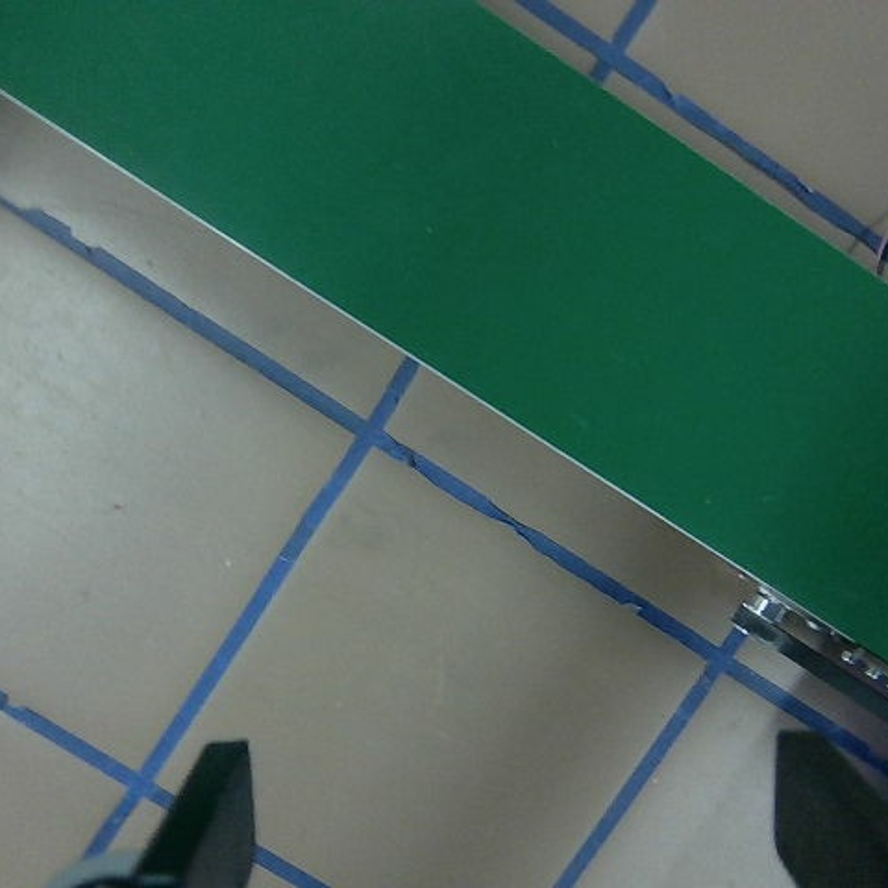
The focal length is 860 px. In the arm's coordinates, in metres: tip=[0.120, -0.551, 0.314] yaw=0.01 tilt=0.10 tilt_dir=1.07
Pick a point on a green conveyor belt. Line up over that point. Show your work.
Green conveyor belt: at (406, 156)
Where the gripper would land: (439, 536)
Error right in the image ≈ -0.015 m
Error up in the image ≈ 0.184 m
Image right, in the arm's axes = (cos(yaw), sin(yaw)) = (cos(0.01), sin(0.01)) = (1.000, 0.010)
Image up, in the arm's axes = (-sin(yaw), cos(yaw)) = (-0.010, 1.000)
Move = error right × image right + error up × image up = -0.015 × (1.000, 0.010) + 0.184 × (-0.010, 1.000) = (-0.017, 0.184) m
Goal = tip + move = (0.120, -0.551) + (-0.017, 0.184) = (0.103, -0.367) m
Length of the move = √((-0.017)² + 0.184²) = 0.185 m
Lined up already (within 0.02 m)? 0.185 ≥ 0.02, so no
